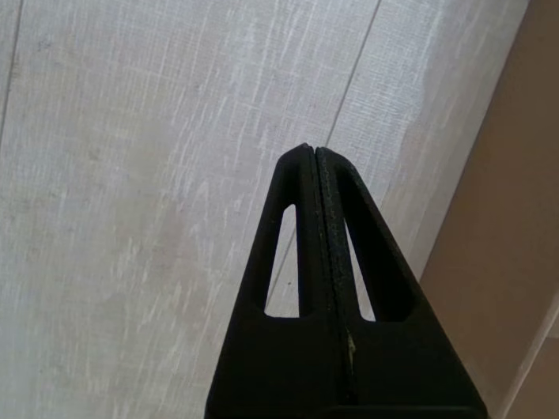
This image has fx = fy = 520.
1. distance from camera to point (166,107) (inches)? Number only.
13
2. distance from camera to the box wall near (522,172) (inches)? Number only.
13
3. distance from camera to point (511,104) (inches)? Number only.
14
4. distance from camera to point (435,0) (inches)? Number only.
13
